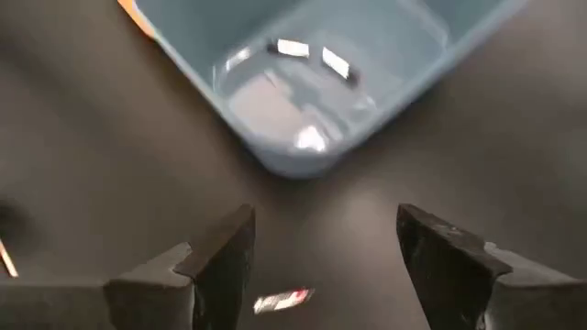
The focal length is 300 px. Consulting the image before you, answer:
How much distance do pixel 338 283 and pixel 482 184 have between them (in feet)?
0.531

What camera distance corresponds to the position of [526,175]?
276 millimetres

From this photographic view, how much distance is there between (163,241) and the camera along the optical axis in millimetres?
257

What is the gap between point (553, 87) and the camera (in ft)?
0.997

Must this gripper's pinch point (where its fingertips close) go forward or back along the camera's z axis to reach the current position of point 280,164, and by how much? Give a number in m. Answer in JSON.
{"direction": "forward", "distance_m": 0.097}

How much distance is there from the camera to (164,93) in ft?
0.992

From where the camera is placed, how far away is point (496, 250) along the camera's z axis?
0.223ft

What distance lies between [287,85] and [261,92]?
0.086 feet

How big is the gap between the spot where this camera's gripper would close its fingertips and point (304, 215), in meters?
0.158

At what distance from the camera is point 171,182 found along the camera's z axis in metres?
0.273

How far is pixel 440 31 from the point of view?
30.9 cm

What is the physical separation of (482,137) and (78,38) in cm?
43.9

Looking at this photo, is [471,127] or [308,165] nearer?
[308,165]

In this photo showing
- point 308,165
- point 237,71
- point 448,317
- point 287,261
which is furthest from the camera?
point 237,71

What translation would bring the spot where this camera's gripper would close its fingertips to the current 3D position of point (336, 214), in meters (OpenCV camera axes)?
(0.025, 0.024, 0.156)

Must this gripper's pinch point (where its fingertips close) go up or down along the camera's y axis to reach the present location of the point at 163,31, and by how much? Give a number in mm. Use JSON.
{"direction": "up", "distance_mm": 114}

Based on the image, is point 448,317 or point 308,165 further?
point 308,165

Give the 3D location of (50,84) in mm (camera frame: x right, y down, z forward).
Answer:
(-256, -85, 307)

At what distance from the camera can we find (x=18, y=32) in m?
0.327

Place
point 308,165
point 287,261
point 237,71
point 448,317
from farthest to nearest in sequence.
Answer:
point 237,71 → point 287,261 → point 308,165 → point 448,317

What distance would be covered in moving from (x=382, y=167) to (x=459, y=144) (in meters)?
0.079

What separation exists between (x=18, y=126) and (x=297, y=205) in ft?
0.946

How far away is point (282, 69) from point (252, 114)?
5.7 centimetres

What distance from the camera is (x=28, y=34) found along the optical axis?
32.7 cm

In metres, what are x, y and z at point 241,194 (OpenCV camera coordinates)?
(-0.050, 0.026, 0.270)

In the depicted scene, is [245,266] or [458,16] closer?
[245,266]

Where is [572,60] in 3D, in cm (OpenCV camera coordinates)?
(29.4, -11.3, 31.4)
